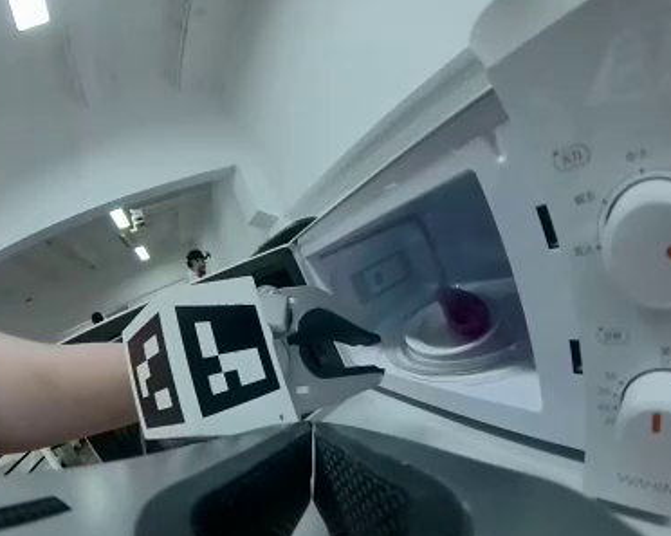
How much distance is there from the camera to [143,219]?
3.765 metres

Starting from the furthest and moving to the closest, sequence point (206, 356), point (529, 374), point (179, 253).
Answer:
point (179, 253), point (529, 374), point (206, 356)

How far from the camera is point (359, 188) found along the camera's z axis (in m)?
0.238

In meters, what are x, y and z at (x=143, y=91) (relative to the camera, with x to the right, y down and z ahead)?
(-1.871, -1.819, 2.132)

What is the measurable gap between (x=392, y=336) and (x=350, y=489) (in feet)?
1.175

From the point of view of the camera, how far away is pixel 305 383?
18.4cm

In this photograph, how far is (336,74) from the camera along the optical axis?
1427 millimetres

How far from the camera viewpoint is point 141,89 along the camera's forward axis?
83.68 inches

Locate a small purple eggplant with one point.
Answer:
(468, 313)

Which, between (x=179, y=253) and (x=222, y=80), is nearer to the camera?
(x=222, y=80)

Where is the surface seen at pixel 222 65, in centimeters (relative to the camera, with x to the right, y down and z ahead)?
(-109.5, -206.6, 231.6)

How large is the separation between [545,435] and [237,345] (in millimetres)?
234

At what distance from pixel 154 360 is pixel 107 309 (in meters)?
5.729

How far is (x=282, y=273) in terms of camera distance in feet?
1.290

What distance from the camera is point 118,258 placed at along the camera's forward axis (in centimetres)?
428.8

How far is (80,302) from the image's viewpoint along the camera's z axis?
3794 millimetres

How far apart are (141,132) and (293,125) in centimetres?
148.9

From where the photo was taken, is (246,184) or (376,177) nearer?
(376,177)
